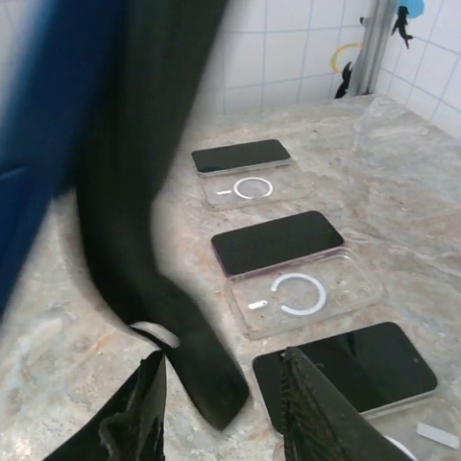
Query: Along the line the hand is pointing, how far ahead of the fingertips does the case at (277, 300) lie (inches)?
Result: 9.7in.
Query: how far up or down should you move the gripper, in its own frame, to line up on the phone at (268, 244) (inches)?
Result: 5.2in down.
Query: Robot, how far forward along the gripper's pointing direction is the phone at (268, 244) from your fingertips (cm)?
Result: 31.5cm.
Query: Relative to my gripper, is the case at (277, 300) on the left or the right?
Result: Right.
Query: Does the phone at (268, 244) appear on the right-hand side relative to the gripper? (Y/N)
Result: Y.
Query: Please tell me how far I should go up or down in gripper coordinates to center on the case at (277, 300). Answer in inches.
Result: 6.2in down.
